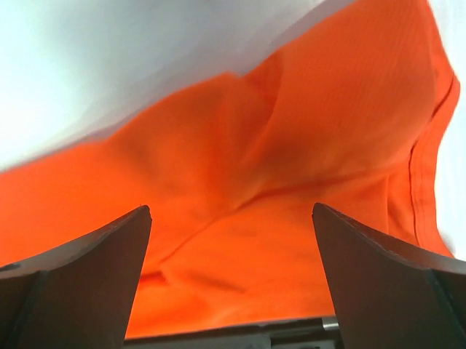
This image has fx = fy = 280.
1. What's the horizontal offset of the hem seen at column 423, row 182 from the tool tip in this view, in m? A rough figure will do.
Right: 0.11 m.
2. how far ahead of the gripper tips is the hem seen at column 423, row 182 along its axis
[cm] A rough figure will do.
~2 cm.
